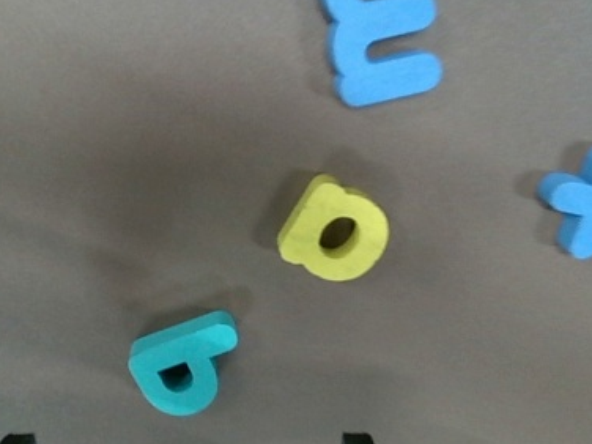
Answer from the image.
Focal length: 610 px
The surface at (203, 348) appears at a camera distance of 161mm.
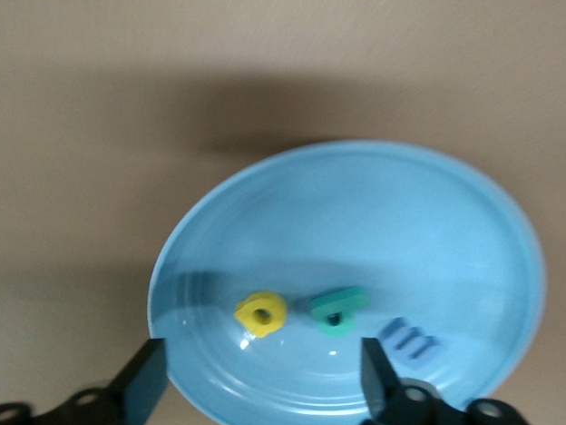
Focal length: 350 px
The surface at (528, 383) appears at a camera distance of 234mm.
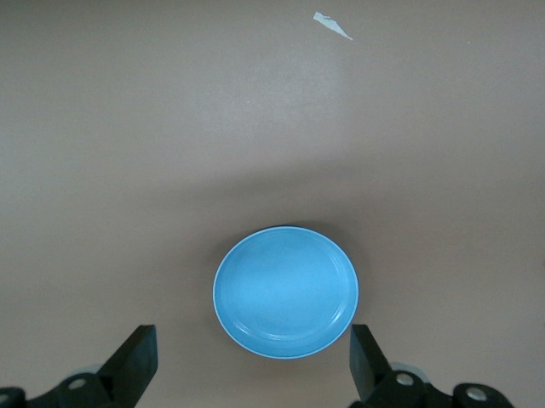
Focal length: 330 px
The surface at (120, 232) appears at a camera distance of 458mm.
